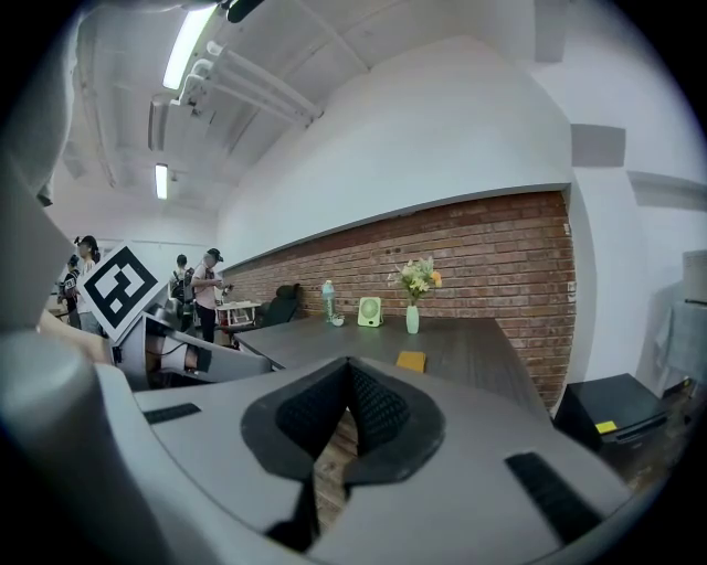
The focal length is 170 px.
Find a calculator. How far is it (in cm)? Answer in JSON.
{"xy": [411, 361], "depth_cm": 43.8}
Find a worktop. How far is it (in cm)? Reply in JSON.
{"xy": [474, 343], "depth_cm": 51.0}
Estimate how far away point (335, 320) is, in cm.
94.4
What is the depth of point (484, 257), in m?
0.78
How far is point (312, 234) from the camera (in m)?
1.39
